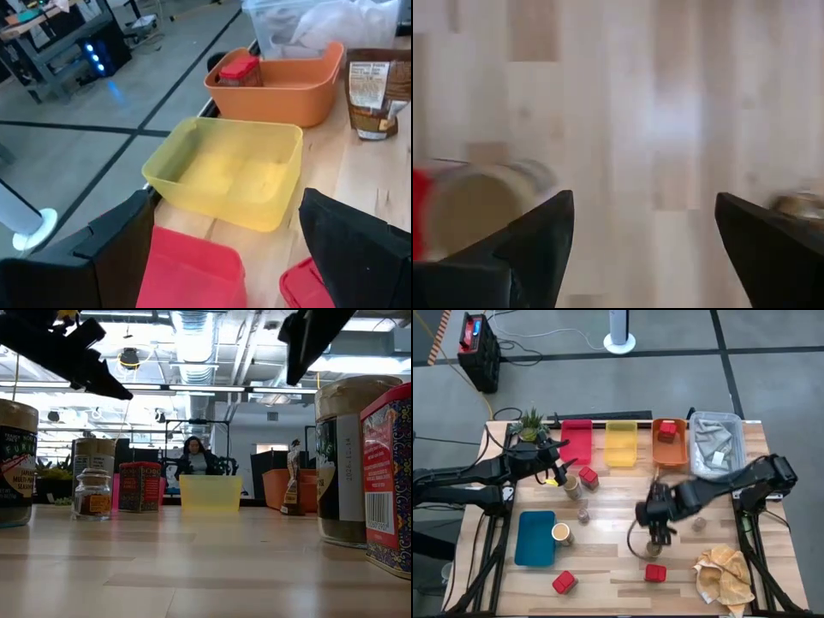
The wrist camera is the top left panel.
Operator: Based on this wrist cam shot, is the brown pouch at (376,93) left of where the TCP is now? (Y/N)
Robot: N
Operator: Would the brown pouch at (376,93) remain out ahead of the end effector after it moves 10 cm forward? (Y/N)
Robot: Y
